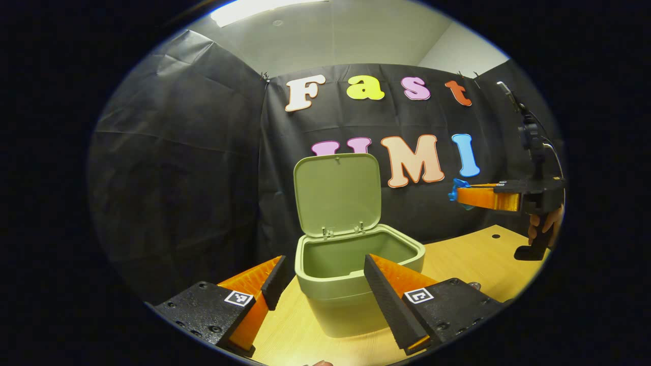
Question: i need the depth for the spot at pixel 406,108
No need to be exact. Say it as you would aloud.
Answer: Twenty-nine inches

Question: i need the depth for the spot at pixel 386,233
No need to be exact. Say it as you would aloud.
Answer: Thirteen inches

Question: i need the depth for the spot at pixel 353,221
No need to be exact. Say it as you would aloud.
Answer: Fourteen inches

